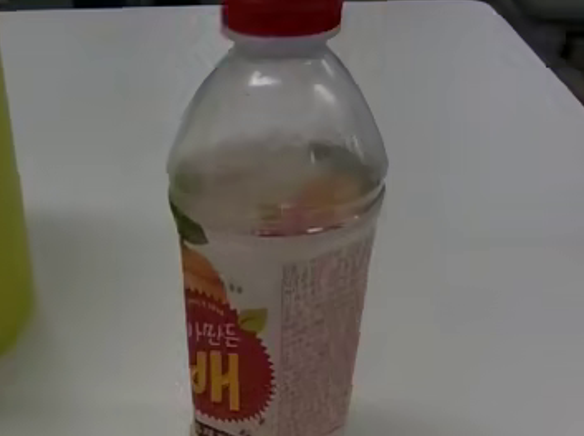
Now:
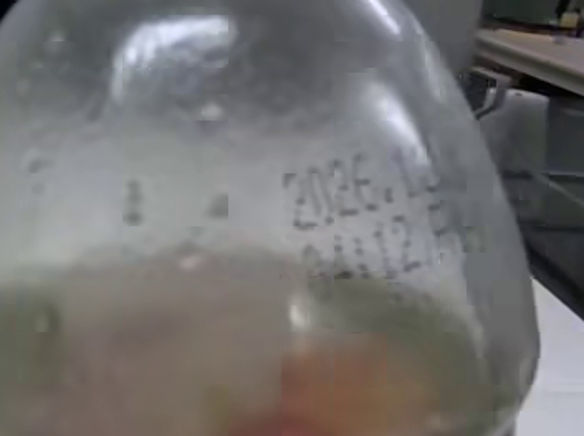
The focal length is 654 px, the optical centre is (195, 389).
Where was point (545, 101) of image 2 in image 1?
out of view
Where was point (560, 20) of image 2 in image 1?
out of view
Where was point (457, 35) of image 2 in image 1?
out of view
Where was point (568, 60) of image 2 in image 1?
out of view
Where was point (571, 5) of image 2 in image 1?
out of view
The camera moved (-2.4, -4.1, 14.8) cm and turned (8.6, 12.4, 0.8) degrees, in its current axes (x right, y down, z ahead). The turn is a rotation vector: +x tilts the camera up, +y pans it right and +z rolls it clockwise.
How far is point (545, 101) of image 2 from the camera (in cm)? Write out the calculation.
Same point in image 1: out of view, so can't triangulate
Depth ~ 267.8 cm
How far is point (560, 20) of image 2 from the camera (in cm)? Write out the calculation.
Same point in image 1: out of view, so can't triangulate
Depth ~ 278.5 cm
